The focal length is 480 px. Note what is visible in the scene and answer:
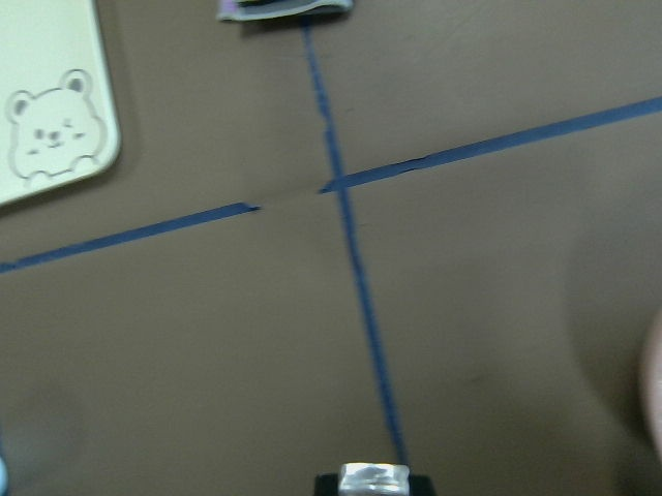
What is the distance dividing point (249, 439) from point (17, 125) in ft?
1.259

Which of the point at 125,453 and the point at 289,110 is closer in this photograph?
the point at 289,110

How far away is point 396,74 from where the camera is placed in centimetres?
38.4

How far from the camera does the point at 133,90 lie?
0.446 metres

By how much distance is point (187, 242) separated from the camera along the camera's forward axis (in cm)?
42.5

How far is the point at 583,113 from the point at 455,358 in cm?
20.4

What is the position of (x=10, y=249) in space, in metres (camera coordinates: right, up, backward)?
(-0.320, -0.003, -0.475)

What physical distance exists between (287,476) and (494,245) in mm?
250

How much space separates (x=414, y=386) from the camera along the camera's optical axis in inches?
14.55

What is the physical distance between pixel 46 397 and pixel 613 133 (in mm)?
539

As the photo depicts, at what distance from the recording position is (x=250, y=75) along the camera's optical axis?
0.417m

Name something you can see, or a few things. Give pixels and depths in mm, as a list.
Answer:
- ice cube [374, 475]: 145 mm

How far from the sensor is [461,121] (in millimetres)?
370

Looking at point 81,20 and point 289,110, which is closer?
point 289,110

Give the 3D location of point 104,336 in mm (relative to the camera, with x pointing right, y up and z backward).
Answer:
(-210, -83, -443)

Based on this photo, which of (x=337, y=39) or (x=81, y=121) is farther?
(x=81, y=121)

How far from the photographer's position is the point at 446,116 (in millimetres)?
373

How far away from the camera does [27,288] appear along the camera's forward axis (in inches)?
18.39
